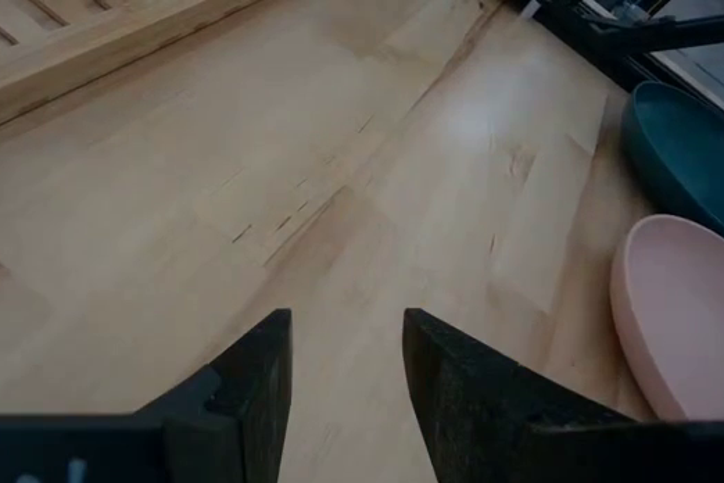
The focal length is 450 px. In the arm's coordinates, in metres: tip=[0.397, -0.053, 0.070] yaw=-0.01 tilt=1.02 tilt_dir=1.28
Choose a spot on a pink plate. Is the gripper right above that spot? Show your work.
Pink plate: pixel (680, 271)
Going straight down, the gripper lands at: (255, 412)
Offset right in the image ≈ 0.302 m
Offset up in the image ≈ 0.129 m
Image right, in the arm's axes = (cos(yaw), sin(yaw)) = (cos(-0.01), sin(-0.01)) = (1.000, -0.010)
Image up, in the arm's axes = (-sin(yaw), cos(yaw)) = (0.010, 1.000)
Move = offset right × image right + offset up × image up = 0.302 × (1.000, -0.010) + 0.129 × (0.010, 1.000) = (0.303, 0.126) m
Target = tip + move = (0.397, -0.053) + (0.303, 0.126) = (0.700, 0.073) m
Length of the move = √(0.303² + 0.126²) = 0.328 m
Lined up (within 0.02 m)? 0.328 ≥ 0.02, so no
